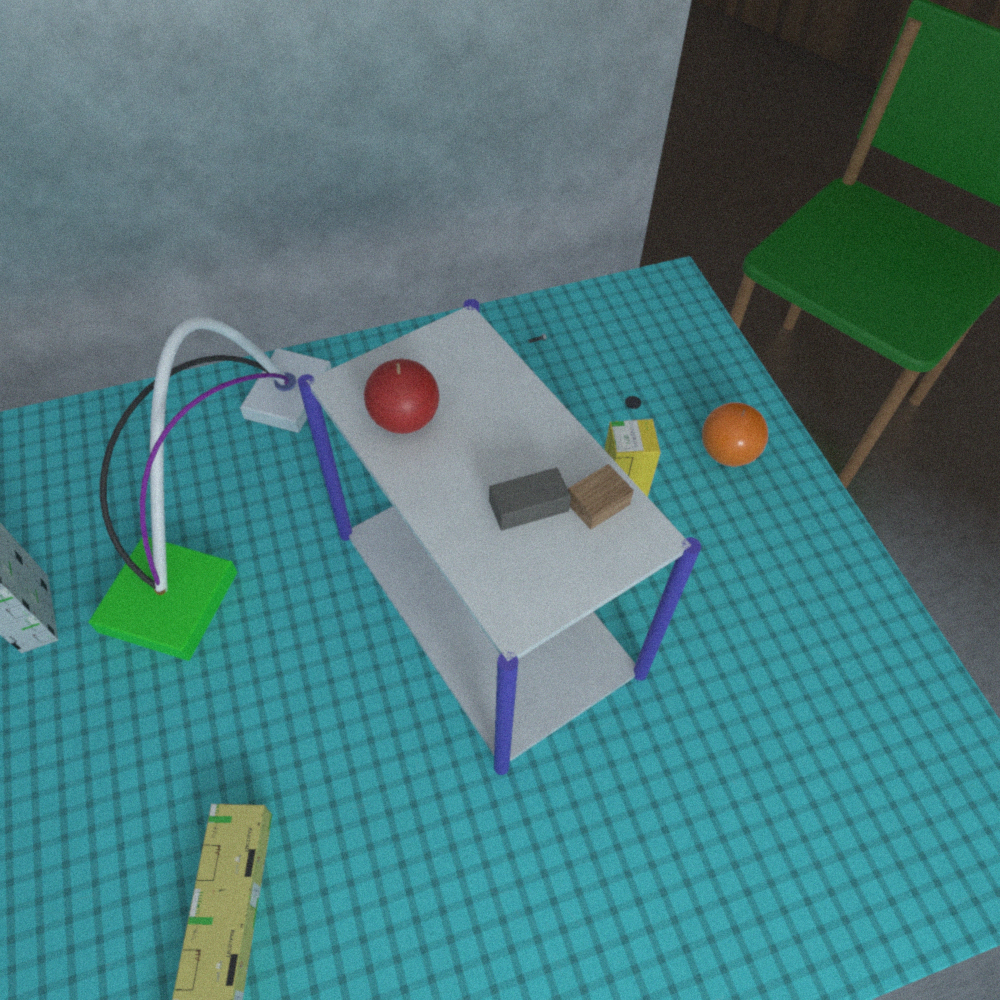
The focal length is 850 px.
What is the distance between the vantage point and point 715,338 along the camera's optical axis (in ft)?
3.878

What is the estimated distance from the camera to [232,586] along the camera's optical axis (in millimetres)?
960

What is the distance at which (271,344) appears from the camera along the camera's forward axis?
1358mm

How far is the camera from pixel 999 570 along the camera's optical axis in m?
1.914

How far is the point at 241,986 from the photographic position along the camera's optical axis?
0.735m

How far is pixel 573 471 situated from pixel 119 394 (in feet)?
2.260

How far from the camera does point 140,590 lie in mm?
922

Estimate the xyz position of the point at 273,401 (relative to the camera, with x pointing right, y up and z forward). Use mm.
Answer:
(-285, 124, 1075)

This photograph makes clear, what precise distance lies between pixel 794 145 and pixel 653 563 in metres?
2.557

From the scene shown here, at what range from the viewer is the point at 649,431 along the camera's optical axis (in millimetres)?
845

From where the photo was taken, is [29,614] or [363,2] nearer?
[29,614]

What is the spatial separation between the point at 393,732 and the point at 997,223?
257.6 cm

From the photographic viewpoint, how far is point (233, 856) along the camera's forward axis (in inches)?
30.26

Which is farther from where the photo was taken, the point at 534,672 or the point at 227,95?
the point at 227,95

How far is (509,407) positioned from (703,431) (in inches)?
14.60

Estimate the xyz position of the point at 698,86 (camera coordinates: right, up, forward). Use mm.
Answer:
(686, 1429, 2948)

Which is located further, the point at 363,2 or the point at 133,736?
the point at 363,2
